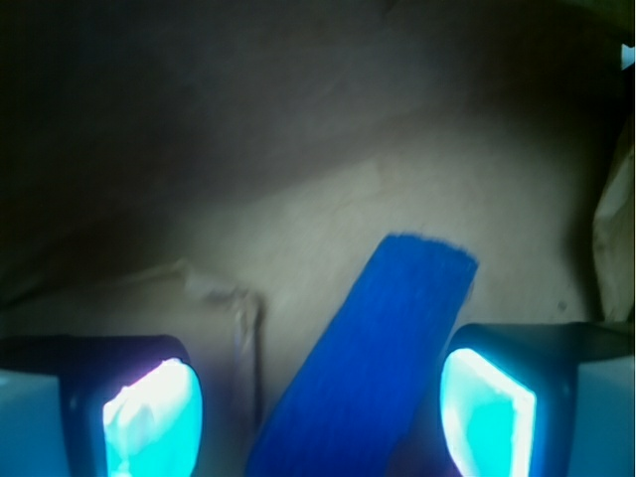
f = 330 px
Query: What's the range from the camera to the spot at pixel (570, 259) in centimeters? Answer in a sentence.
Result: The z-distance from the camera to the spot at pixel (570, 259) is 9.5 centimeters.
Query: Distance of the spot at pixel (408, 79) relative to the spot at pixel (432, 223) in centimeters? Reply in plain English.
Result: Straight-line distance, the spot at pixel (432, 223) to the spot at pixel (408, 79): 4.5 centimeters.
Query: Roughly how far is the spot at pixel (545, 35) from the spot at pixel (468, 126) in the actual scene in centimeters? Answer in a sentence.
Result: Measured in 3D, the distance from the spot at pixel (545, 35) to the spot at pixel (468, 126) is 3.4 centimeters.
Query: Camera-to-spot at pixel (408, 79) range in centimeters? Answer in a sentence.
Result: In camera coordinates, the spot at pixel (408, 79) has a depth of 9.8 centimeters.
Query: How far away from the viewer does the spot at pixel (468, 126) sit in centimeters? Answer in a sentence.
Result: Seen from the camera, the spot at pixel (468, 126) lies at a depth of 10.6 centimeters.
